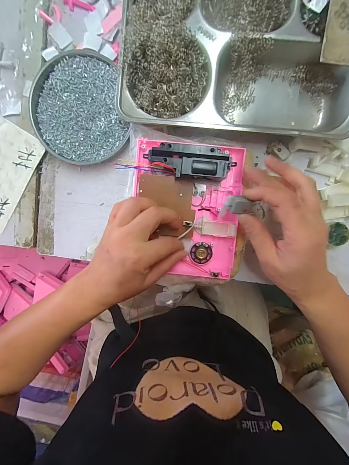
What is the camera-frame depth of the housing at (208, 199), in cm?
26.2
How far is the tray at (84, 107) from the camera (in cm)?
28.6
